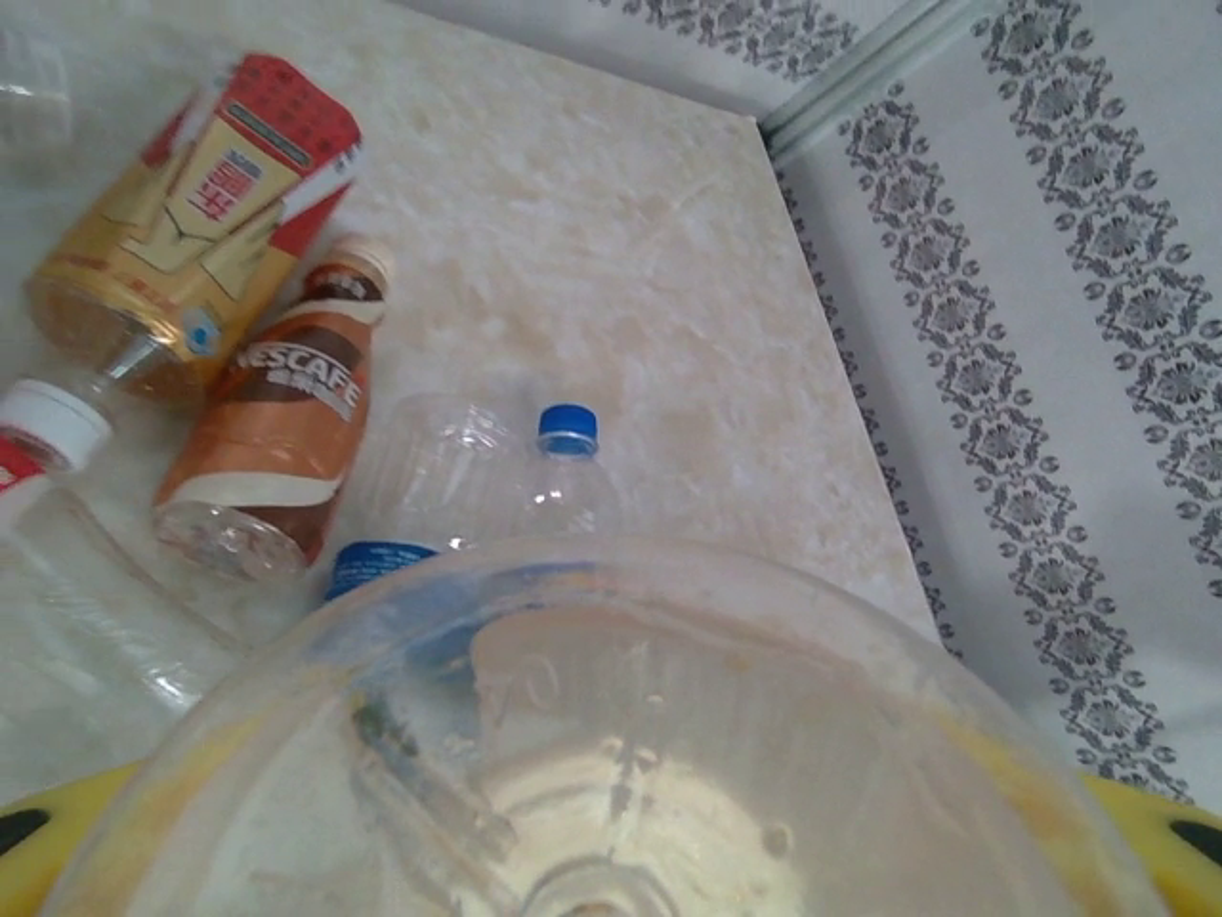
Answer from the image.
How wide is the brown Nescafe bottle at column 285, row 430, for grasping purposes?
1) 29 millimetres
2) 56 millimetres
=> 2) 56 millimetres
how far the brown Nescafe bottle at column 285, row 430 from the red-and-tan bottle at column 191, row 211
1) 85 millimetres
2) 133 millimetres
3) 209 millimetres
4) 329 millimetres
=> 1) 85 millimetres
